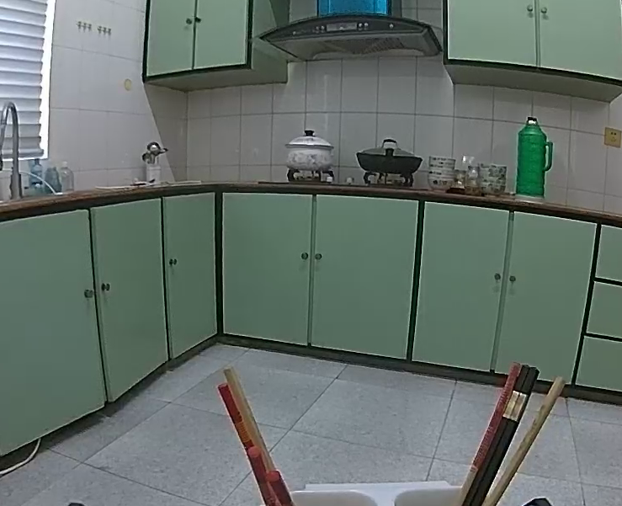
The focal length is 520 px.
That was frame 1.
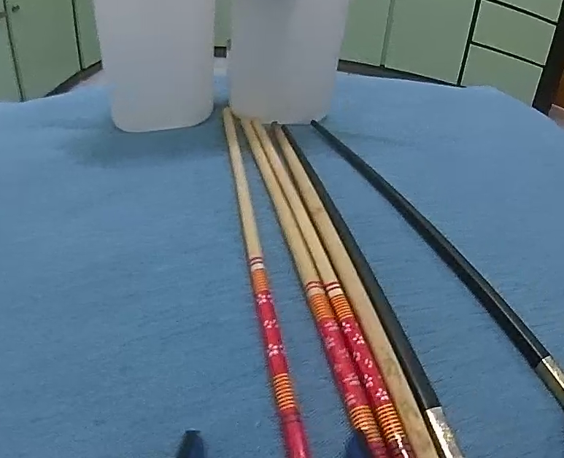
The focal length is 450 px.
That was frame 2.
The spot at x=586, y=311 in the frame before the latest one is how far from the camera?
roughly 1.87 metres
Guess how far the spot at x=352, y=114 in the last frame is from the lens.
roughly 0.31 metres
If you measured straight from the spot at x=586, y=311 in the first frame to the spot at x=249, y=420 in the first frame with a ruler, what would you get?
roughly 1.98 metres
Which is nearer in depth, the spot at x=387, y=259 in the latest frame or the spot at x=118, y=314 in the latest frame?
the spot at x=118, y=314 in the latest frame
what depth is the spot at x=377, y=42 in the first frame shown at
roughly 2.30 metres
